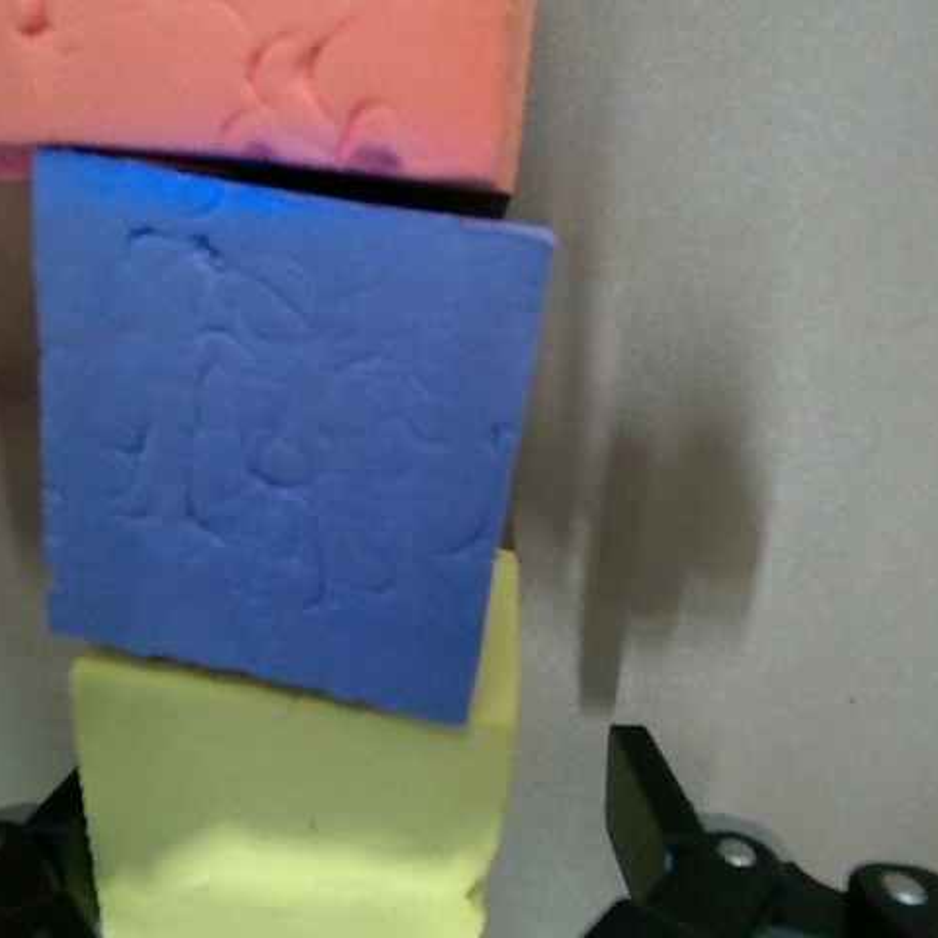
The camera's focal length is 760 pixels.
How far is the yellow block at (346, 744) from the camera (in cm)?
11.0
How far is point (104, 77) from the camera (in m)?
0.076
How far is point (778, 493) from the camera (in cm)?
14.1
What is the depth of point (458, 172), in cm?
7.5
